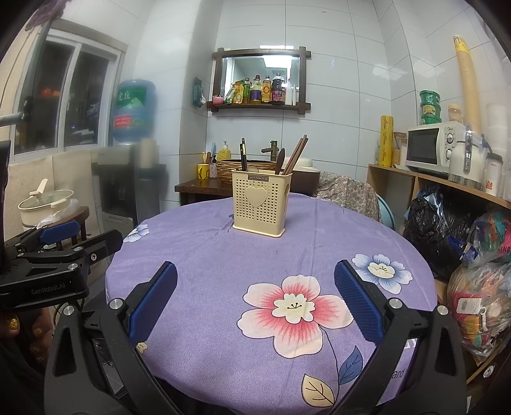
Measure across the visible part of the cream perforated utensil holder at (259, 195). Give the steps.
Actual size ≈ 13.5 cm
Edge pixels: (233, 199), (286, 205)
Size in the image = √((286 - 233)² + (205 - 199)²) = 53 px
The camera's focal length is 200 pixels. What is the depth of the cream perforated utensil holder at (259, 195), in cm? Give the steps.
Distance = focal length × actual size / size in the image = 200 × 13.5 / 53 = 50.9 cm
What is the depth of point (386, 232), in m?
0.504
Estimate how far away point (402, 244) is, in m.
0.423
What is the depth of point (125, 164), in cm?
87.0
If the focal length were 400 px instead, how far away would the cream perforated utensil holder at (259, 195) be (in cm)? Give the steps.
Distance = focal length × actual size / size in the image = 400 × 13.5 / 53 = 101.9 cm
